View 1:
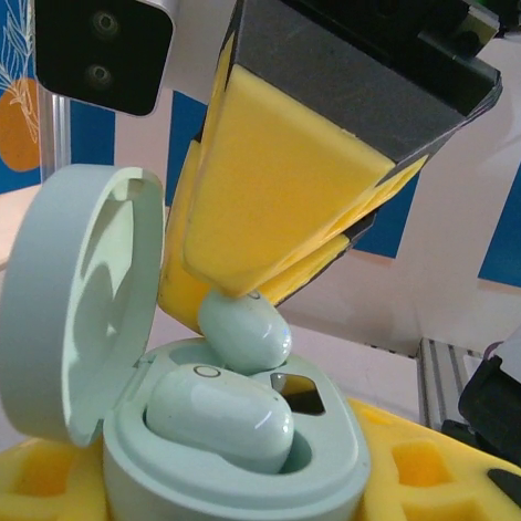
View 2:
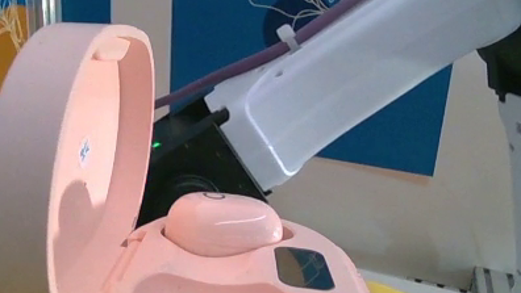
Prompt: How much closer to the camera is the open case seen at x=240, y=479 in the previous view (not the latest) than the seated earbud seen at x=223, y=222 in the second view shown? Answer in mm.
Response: 37

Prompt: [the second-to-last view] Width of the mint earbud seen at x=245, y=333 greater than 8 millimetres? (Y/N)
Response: Y

